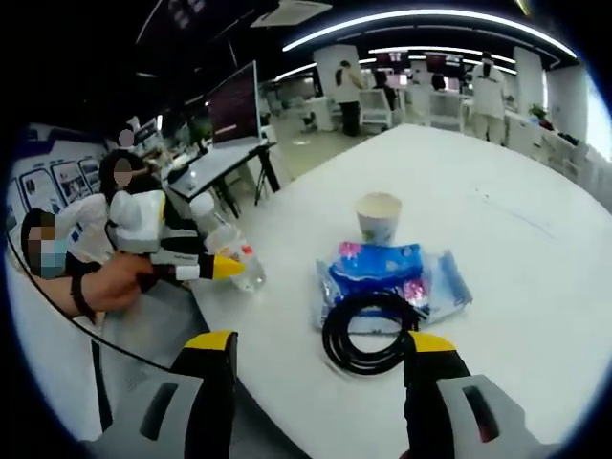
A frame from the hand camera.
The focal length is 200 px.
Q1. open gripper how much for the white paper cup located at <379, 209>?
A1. It measures about 0.059 meters.

